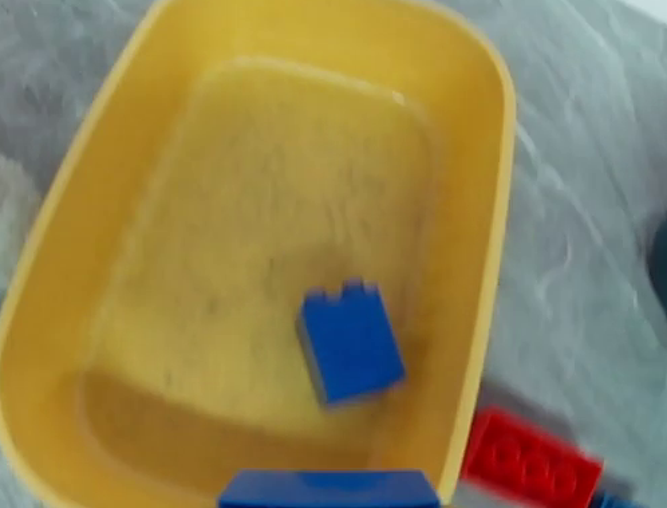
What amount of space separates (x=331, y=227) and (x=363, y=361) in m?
0.075

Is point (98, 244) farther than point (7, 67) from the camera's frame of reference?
No

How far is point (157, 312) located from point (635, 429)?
241mm

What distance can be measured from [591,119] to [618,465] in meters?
0.202

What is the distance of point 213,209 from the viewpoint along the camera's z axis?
0.259 metres

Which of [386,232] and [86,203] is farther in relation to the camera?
[386,232]

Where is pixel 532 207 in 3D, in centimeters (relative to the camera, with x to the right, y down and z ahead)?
(10.4, -2.5, 28.3)

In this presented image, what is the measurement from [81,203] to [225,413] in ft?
0.341

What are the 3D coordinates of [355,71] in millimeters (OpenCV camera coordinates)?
(11, -95, 284)

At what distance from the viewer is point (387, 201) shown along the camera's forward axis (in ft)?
0.887

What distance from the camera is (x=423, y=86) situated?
0.905ft

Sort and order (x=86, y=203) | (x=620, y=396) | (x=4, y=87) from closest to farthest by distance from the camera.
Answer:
(x=86, y=203), (x=620, y=396), (x=4, y=87)

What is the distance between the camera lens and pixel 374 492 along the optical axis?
0.233 ft

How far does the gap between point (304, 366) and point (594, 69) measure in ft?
0.874

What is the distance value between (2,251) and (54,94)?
10.7cm

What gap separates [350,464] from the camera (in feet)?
0.740

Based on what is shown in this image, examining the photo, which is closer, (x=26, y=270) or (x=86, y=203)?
(x=26, y=270)

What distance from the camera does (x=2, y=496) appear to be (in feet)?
0.662

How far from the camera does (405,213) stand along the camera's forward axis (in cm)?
26.9

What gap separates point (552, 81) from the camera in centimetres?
31.8

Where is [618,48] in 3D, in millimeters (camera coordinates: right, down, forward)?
(201, -145, 341)

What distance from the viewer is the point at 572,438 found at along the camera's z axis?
242 mm

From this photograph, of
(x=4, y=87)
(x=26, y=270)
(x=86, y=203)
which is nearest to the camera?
(x=26, y=270)
